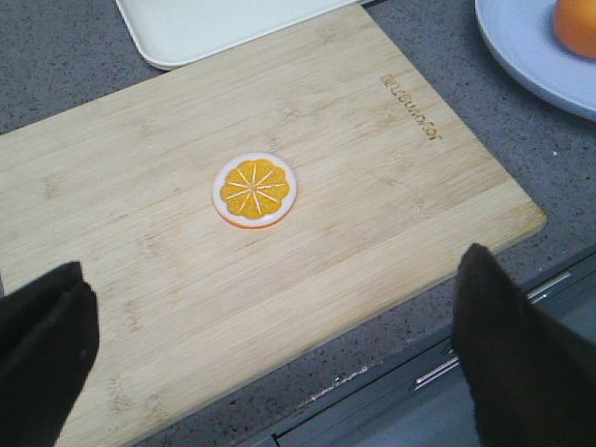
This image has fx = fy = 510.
Query: Taking depth into account, what's the distance between the surface at (455, 147) and the surface at (78, 93)? Roughly is fine.
Result: about 30 centimetres
Query: Can you tell how far the surface at (361, 248) is from the camera? Roughly is fine.
Result: about 32 centimetres
Query: Distance of the surface at (361, 248) relative to the surface at (122, 162)? Roughly is fine.
Result: about 18 centimetres
Query: Distance from camera: which is greater, the surface at (559, 81) or the surface at (6, 417)?
Result: the surface at (559, 81)
Query: Say the depth of the surface at (78, 93). Roughly is fine.
Result: about 41 centimetres
Query: Give me the depth of the surface at (563, 419). Roughly is fine.
Result: about 7 centimetres
Query: In three-dimensional space, how far apart are the surface at (559, 81) and the surface at (563, 419)? Roughly is fine.
Result: about 37 centimetres
Query: please estimate depth for the surface at (122, 162)
Roughly is fine.
Result: about 35 centimetres
